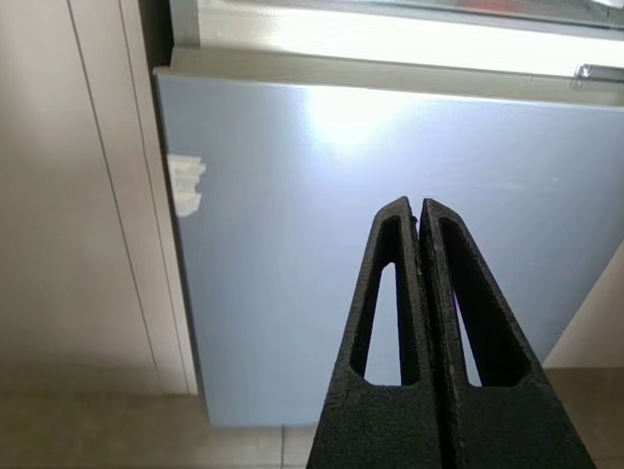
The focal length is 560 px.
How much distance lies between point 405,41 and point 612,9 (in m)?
0.244

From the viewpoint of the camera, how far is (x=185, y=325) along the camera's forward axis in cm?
101.2

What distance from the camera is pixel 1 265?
0.895 m

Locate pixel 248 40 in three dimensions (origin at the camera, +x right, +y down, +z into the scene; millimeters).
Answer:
(-68, -211, 615)

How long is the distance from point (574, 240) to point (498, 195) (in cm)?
15.4

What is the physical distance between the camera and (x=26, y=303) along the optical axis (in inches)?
37.91

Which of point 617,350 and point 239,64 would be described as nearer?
point 239,64

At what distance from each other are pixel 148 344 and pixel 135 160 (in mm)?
424

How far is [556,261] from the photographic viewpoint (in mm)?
778

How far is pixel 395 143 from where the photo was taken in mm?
629

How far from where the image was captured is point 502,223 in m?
0.722

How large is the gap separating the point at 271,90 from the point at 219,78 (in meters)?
0.053

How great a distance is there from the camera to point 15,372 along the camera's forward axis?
1119 mm

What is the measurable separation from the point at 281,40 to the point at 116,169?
0.296 m

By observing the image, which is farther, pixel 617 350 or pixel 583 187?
pixel 617 350

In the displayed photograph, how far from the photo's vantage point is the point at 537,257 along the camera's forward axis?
772mm

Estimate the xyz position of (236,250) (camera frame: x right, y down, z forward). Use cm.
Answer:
(-9.8, 1.9, 75.1)

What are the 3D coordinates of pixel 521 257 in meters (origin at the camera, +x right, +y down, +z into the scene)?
(0.298, 0.031, 0.771)

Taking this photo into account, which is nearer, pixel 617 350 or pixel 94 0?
pixel 94 0

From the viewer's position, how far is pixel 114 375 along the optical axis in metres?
1.132

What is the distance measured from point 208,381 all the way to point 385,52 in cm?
64.0
